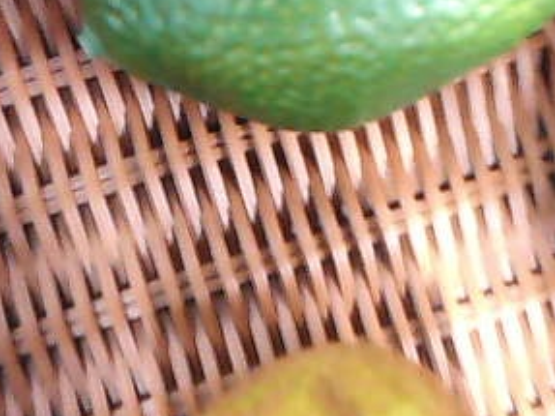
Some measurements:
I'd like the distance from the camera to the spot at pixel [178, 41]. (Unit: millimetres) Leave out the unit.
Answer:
133
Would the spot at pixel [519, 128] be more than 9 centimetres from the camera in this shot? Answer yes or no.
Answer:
yes
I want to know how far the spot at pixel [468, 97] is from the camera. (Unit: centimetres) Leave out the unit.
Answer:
17.2
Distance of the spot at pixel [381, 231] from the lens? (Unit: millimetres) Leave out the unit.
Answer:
172
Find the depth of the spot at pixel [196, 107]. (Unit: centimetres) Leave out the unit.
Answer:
17.4
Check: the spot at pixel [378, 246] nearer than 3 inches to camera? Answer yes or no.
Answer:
no
